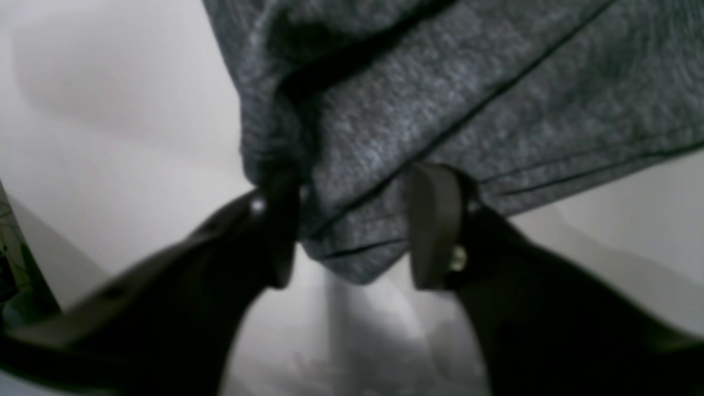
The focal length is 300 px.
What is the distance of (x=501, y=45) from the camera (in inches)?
3.74

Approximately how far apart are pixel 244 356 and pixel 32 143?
0.213 m

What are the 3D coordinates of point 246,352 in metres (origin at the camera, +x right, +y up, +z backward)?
(-0.075, -0.102, -0.200)

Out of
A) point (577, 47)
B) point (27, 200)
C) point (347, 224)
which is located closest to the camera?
point (577, 47)

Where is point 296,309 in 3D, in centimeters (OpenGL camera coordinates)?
(-3.5, -6.2, -17.1)

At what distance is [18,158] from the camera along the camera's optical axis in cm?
21.8

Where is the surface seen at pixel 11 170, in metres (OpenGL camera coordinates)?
(-0.267, 0.024, -0.225)

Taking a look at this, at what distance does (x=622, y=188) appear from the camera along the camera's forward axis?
0.322 feet

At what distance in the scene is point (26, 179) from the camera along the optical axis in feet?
0.728

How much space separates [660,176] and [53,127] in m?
0.320

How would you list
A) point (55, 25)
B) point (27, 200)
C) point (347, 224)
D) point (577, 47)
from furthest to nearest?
point (27, 200)
point (55, 25)
point (347, 224)
point (577, 47)

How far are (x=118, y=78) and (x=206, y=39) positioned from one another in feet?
0.227

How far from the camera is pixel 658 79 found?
0.086 m

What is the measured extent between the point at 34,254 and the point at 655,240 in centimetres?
40.4

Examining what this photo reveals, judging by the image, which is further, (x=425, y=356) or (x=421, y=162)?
(x=425, y=356)

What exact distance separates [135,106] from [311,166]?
0.405ft

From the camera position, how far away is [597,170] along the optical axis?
9.5 centimetres

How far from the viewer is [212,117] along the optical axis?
0.151 meters

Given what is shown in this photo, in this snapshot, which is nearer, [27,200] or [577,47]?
[577,47]

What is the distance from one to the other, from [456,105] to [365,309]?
10.7 cm

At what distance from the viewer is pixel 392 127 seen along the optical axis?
10.6cm

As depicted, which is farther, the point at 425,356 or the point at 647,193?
the point at 425,356

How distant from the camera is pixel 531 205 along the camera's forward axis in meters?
0.101
